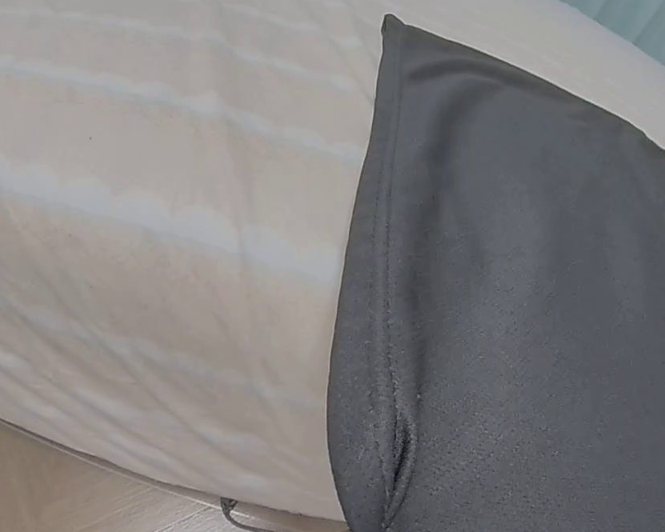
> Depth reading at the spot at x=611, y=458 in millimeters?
around 140 millimetres
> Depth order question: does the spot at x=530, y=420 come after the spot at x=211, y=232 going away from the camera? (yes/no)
no
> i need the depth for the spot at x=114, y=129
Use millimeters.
around 195 millimetres
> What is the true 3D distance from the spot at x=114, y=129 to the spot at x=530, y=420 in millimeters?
around 231 millimetres
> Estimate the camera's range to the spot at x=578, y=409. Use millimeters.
around 150 millimetres
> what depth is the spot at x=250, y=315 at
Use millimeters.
around 175 millimetres
